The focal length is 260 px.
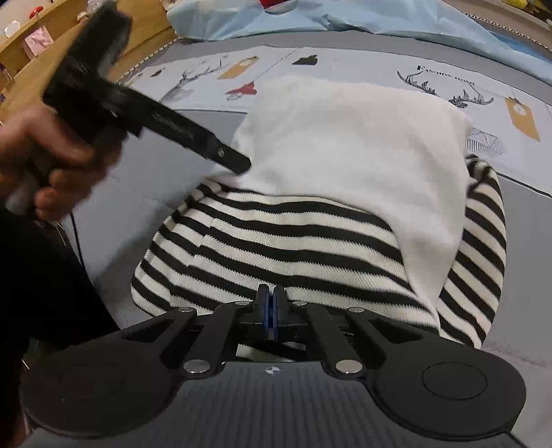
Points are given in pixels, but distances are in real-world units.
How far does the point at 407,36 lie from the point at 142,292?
0.76 meters

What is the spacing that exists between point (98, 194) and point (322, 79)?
1.519 feet

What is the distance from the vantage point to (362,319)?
0.08 metres

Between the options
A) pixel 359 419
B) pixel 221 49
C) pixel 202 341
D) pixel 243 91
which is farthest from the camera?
pixel 221 49

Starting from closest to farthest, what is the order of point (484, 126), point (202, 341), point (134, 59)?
point (202, 341) → point (484, 126) → point (134, 59)

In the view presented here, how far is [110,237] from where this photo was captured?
32.8cm

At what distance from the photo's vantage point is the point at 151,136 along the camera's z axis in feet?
1.49

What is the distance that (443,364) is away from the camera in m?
0.05

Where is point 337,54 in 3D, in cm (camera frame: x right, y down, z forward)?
(13.4, -37.7, 45.1)

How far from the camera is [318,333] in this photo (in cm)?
7.4

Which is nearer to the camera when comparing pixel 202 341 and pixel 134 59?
pixel 202 341

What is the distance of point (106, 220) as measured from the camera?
35.5cm

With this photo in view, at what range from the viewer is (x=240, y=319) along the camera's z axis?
91 mm

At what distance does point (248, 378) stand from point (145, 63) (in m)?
1.37

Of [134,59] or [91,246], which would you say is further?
[134,59]

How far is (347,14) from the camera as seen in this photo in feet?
1.69

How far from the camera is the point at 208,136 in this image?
7.00 inches

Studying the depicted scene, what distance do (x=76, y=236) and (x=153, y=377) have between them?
452mm

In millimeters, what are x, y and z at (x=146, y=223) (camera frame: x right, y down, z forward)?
(-171, -11, 317)

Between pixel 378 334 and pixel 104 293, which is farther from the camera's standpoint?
pixel 104 293

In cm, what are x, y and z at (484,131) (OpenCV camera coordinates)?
(28.5, -13.6, 24.6)

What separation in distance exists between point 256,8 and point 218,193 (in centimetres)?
91.0

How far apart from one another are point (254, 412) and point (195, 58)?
93.3 centimetres
